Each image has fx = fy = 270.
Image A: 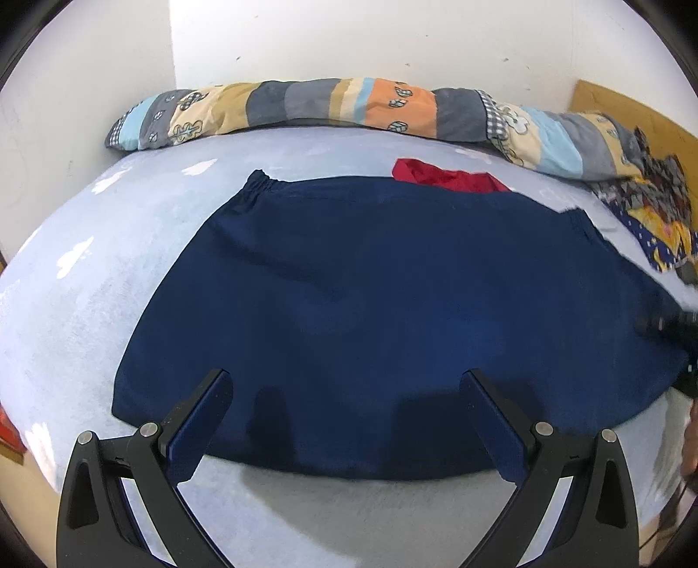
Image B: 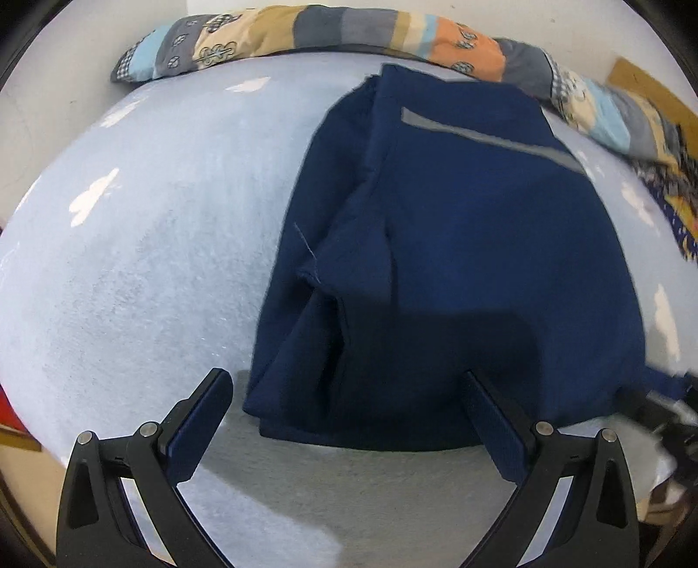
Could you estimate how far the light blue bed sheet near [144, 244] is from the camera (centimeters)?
That's 15.9 centimetres.
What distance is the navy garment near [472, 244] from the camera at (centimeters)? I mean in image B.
That's 13.3 centimetres.
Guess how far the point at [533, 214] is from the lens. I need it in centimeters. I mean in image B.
Estimated at 14.2 centimetres.
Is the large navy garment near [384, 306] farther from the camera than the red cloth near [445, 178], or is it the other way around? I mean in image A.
The red cloth is farther.
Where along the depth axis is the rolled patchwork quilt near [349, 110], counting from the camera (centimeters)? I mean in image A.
53.1 centimetres or so.
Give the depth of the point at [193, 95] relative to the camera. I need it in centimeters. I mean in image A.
Roughly 54.9 centimetres from the viewpoint.
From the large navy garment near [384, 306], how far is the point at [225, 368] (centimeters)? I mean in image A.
Around 11.0 centimetres.
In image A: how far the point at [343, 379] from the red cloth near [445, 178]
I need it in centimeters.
Somewhere around 31.6 centimetres.
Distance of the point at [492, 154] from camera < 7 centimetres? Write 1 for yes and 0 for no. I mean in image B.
0
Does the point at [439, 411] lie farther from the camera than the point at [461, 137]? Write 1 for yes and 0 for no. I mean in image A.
0
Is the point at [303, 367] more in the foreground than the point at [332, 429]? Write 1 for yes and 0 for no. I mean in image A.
0
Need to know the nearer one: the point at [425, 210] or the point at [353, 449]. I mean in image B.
It's the point at [353, 449].
